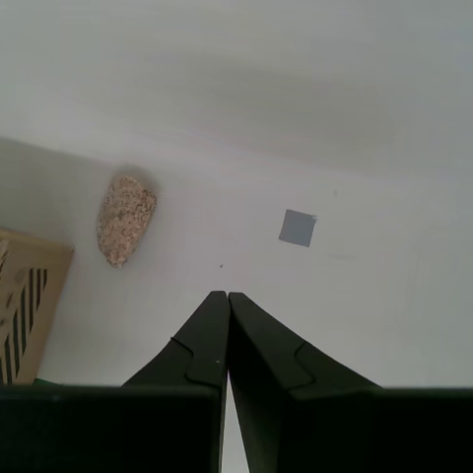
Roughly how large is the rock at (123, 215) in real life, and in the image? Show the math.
Actual size ≈ 6.2 cm
Edges: (104, 254), (140, 183)
Apparent size = √((140 - 104)² + (254 - 183)²) = 80 px
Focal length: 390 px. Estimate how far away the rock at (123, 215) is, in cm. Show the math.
Depth = focal length · actual size / apparent size = 390 · 6.2 / 80 = 30.2 cm
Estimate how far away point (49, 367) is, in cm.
30.7
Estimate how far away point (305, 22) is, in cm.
32.5
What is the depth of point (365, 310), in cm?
29.9
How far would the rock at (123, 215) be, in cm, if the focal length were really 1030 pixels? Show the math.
Depth = focal length · actual size / apparent size = 1030 · 6.2 / 80 = 79.8 cm
